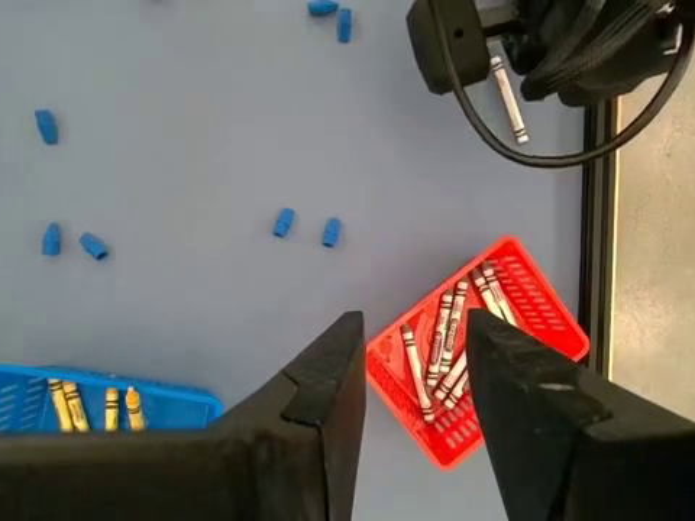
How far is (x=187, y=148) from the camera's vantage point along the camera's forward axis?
1.252ft

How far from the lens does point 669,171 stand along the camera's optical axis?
1333 mm

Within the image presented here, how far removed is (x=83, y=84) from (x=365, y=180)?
23.1 centimetres

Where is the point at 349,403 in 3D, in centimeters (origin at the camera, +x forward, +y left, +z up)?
(7.9, 0.0, -2.4)

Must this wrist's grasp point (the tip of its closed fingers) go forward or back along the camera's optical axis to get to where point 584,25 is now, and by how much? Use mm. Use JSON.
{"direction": "forward", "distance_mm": 133}

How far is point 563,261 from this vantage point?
1.362 ft

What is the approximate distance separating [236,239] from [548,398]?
34.4cm

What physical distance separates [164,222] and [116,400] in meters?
0.141

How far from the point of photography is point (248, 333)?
1.273 feet

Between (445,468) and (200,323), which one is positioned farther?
(200,323)

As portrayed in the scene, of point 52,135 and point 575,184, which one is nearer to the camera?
point 52,135

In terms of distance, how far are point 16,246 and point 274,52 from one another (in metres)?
0.250

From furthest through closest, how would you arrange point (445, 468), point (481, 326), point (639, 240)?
point (639, 240), point (445, 468), point (481, 326)

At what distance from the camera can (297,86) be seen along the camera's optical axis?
0.390m

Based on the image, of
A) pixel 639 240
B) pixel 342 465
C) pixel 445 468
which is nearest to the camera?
pixel 342 465

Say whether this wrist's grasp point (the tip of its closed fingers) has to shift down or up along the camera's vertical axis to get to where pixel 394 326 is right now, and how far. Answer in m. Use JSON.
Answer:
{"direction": "down", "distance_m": 0.029}

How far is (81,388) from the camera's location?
14.78 inches

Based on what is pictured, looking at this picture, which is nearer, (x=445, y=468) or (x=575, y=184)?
(x=445, y=468)

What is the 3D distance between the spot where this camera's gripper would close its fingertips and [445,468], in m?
0.279

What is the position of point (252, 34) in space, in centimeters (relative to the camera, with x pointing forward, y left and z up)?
(38.6, 7.6, 18.4)

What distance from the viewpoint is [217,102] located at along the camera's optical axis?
1.259 ft

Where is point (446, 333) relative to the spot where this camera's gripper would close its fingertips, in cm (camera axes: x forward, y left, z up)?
(28.8, -6.8, -4.4)

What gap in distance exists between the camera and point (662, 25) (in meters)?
0.240

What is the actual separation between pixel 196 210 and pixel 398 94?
0.633 feet

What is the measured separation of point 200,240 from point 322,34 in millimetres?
197

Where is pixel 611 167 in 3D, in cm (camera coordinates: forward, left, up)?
(40.6, -23.4, 8.3)

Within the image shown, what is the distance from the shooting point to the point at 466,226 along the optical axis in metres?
0.406
